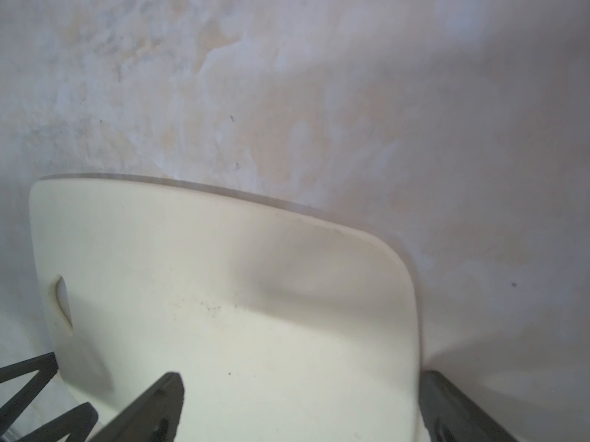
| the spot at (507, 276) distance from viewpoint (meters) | 0.074 |
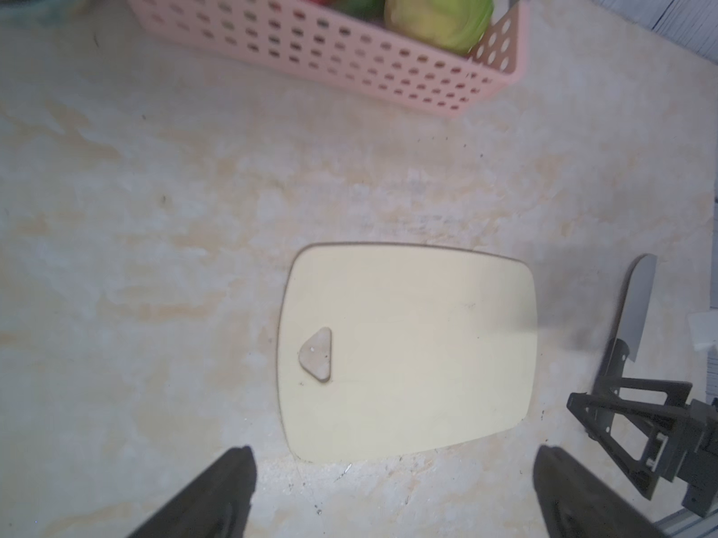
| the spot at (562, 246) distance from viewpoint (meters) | 0.359 |
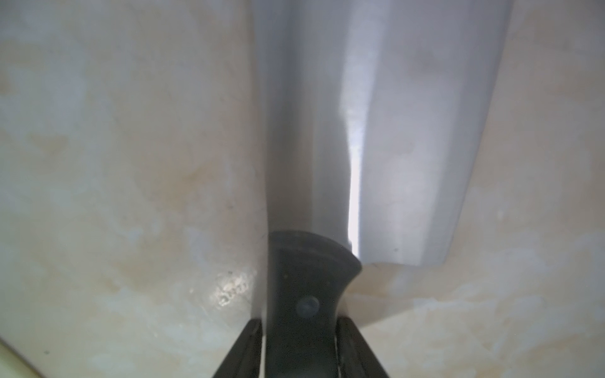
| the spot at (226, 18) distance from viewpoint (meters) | 0.057 |
